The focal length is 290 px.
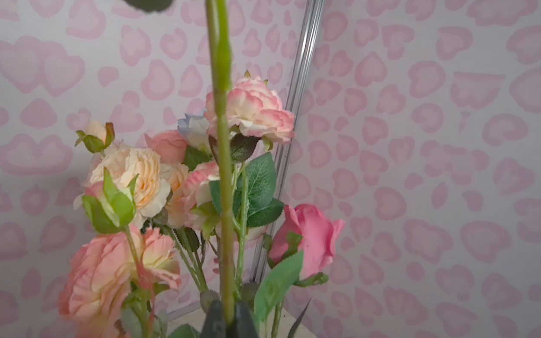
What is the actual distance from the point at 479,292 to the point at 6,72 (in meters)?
0.877

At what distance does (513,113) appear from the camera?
0.580 metres

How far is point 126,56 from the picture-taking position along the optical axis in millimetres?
468

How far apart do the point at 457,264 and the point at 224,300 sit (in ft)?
2.227

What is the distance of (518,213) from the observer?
58.5cm

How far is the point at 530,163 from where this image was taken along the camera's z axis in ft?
1.875

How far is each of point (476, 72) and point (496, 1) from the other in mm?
119

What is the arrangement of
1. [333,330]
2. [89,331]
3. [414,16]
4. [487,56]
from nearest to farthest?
[89,331] < [487,56] < [414,16] < [333,330]

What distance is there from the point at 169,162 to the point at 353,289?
24.09 inches

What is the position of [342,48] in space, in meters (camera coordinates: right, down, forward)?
(0.176, -0.290, 0.755)

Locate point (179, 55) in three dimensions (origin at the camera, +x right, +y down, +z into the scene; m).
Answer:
(-0.186, -0.214, 0.546)

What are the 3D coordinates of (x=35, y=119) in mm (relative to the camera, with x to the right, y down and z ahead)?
(-363, -71, 390)

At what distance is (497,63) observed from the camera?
0.588 metres

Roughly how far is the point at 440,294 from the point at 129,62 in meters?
0.746

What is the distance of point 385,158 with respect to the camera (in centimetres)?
71.1

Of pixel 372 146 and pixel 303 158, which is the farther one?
pixel 303 158

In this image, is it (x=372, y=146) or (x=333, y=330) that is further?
(x=333, y=330)

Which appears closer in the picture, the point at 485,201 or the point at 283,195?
the point at 485,201

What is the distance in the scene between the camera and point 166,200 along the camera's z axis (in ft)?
0.840

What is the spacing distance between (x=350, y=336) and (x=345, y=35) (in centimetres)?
70.8

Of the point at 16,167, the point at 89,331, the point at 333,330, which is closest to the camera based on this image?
the point at 89,331

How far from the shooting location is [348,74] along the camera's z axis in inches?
29.53

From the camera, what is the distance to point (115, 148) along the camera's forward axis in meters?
0.268
